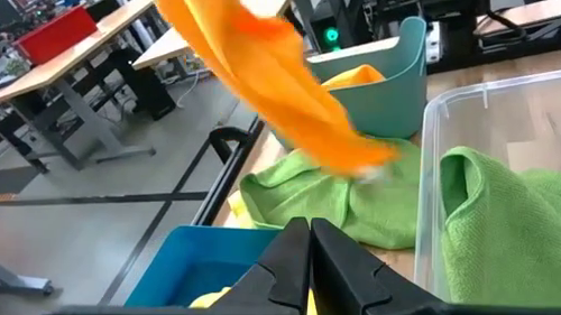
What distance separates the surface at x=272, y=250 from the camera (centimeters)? Maybe 8.0 cm.
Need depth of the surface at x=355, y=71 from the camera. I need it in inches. Its depth is about 22.2 in.
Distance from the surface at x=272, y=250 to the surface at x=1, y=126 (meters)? They're about 4.283 m apart.
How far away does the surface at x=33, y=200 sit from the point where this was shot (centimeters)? I'd say 333.1 cm.
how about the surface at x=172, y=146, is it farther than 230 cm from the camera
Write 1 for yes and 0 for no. 1
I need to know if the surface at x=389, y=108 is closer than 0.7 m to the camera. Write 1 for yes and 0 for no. 1
